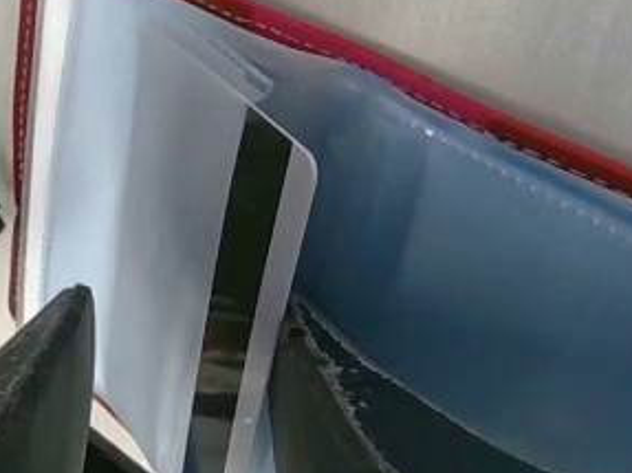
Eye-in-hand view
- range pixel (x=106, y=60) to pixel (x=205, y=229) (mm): 39
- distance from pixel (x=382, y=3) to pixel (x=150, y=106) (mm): 45
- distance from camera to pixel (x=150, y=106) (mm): 147
